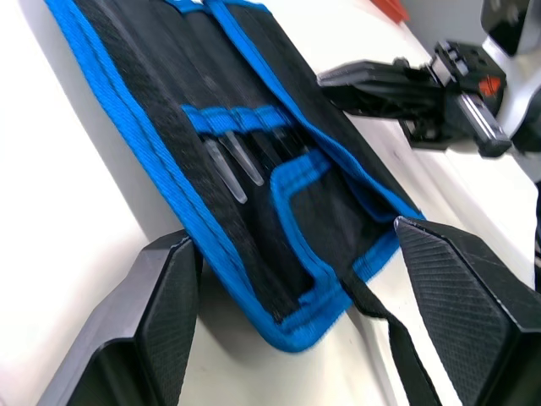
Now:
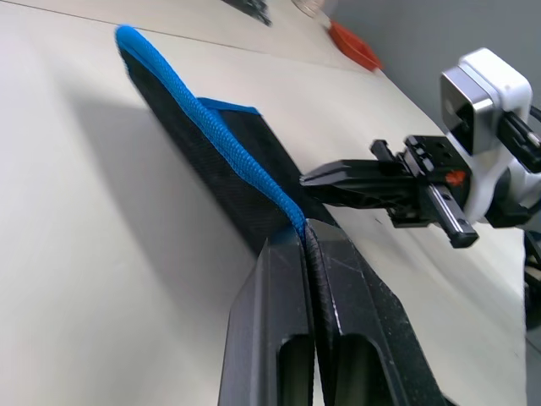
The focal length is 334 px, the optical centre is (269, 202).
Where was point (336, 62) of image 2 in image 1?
[361, 3]
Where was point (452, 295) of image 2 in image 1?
hidden
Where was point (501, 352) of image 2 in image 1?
hidden
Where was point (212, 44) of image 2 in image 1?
out of view
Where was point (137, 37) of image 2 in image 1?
out of view
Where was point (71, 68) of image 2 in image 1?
out of view
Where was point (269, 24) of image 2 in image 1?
out of view
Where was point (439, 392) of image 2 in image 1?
on the gripper
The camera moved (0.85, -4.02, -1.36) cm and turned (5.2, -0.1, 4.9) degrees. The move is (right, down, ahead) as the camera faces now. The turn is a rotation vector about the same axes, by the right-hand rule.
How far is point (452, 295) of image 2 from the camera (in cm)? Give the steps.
Same point in image 1: hidden, so can't triangulate
Estimated depth ≈ 29.2 cm
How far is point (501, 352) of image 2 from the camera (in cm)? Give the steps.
Same point in image 1: hidden, so can't triangulate
Estimated depth ≈ 28.4 cm
